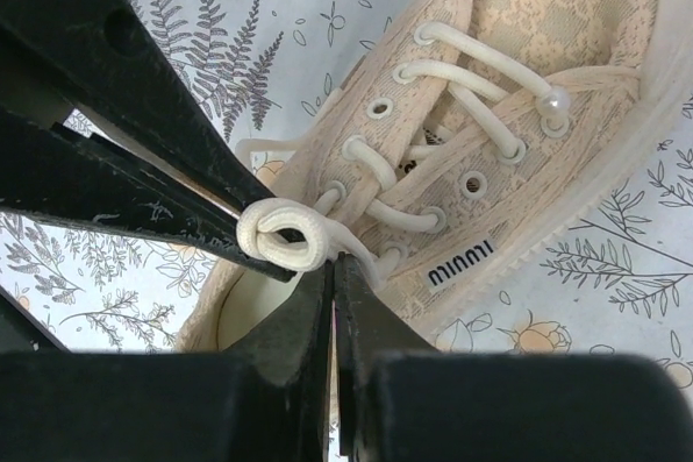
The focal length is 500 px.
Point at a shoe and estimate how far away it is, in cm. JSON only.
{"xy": [501, 109], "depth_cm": 15.2}
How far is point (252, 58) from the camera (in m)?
0.256
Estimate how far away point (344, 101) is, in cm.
17.1
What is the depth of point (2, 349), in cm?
31.9
